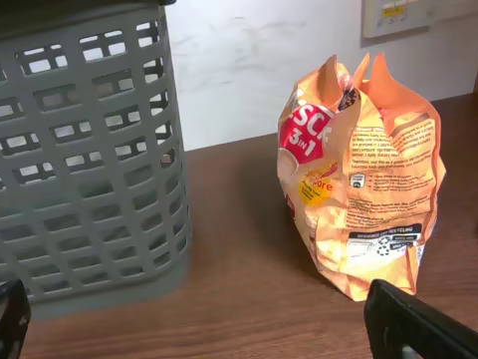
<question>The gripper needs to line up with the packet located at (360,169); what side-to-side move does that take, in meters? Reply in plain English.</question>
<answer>The arm's lateral step to align the jaws with the packet located at (360,169) is 0.117 m right.</answer>
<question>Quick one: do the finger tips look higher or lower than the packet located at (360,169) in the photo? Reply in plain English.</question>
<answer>In the photo, the finger tips appear lower than the packet located at (360,169).</answer>
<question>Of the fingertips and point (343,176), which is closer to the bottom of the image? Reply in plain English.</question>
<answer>The fingertips are closer to the bottom edge than point (343,176).</answer>
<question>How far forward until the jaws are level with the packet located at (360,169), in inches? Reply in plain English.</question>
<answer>Along where the gripper points, the separation between its tips and the packet located at (360,169) is 5.8 in.</answer>
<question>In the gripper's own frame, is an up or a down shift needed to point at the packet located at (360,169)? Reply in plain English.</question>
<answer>For pointing at the packet located at (360,169), the required vertical shift in the end effector's frame is down.</answer>
